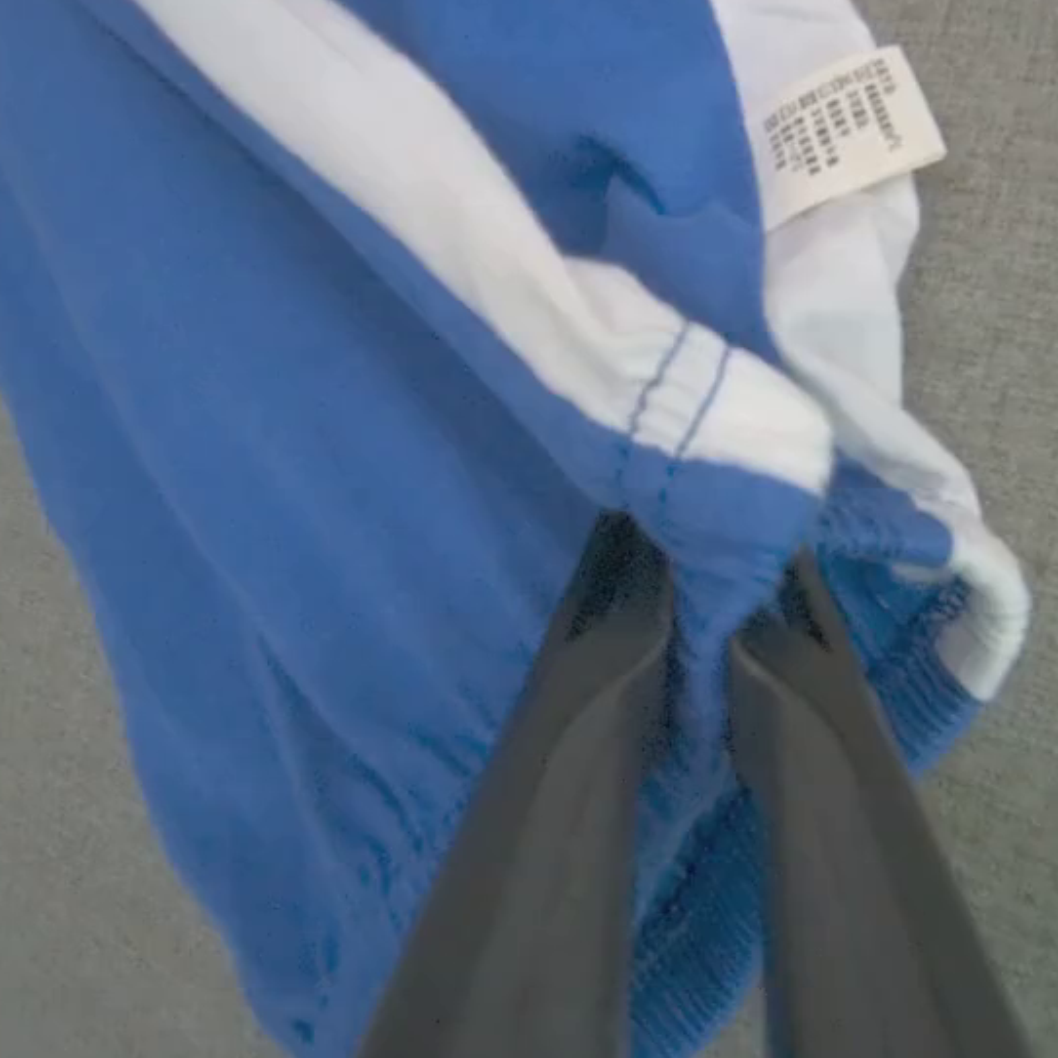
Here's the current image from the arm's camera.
Input: please estimate depth for the label
Report lengths in inches.
Output: 5.7 in
Input: Give me the width of the label, please. Report lengths in inches.
Output: 1.1 in
